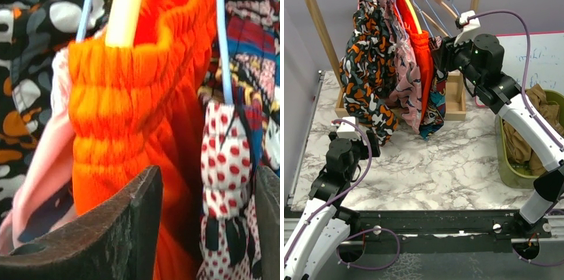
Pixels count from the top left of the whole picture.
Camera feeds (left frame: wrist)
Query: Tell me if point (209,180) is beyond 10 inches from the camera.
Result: no
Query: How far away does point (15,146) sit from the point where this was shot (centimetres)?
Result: 40.4 centimetres
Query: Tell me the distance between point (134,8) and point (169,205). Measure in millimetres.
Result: 80 millimetres
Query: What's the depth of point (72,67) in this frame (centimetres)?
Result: 15.2 centimetres
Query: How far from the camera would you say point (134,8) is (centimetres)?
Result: 14.8 centimetres
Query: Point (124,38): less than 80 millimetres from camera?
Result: no
